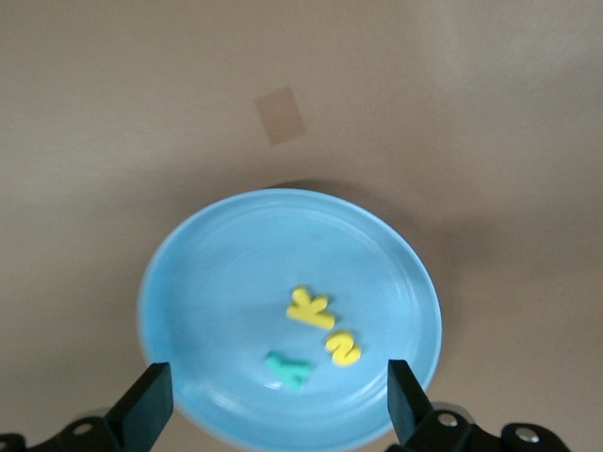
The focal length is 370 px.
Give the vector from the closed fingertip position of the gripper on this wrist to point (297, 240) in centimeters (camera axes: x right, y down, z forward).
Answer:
(0.6, -5.5, 7.2)

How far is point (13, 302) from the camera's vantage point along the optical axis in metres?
0.274

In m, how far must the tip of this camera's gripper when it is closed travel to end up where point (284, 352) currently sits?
0.101

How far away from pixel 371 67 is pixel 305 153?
62mm

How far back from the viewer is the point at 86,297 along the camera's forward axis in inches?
10.53

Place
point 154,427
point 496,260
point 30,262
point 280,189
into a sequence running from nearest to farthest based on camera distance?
point 154,427
point 280,189
point 496,260
point 30,262

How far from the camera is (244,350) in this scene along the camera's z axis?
264 mm

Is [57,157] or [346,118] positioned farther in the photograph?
[57,157]

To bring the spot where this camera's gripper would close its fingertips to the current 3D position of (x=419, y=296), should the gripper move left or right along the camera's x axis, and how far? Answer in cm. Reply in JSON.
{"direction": "right", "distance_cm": 8.3}

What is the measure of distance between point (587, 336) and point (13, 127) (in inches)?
16.04

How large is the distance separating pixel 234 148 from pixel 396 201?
10.7 cm

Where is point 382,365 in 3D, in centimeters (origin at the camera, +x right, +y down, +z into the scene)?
(5.6, 9.6, 25.7)

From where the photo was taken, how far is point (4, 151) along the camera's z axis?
241 millimetres

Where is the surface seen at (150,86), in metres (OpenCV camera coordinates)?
(-0.094, -0.088, 0.222)

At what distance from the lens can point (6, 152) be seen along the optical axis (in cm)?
24.1

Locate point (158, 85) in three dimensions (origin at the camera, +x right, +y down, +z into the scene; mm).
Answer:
(-89, -88, 221)

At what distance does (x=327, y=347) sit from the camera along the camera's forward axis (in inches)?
9.98

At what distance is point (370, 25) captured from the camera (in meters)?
0.204

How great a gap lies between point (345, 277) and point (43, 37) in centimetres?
23.7

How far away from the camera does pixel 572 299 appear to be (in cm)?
24.1

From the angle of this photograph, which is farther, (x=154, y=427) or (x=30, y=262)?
(x=30, y=262)

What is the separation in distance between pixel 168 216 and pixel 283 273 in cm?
8.6

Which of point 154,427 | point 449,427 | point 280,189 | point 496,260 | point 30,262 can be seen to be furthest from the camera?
point 30,262

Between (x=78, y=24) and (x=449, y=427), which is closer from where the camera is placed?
(x=449, y=427)

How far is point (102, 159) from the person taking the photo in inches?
9.34

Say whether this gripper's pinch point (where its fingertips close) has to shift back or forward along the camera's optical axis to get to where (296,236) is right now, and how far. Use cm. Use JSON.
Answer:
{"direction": "forward", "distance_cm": 7.1}

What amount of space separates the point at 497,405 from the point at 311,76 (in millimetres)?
266
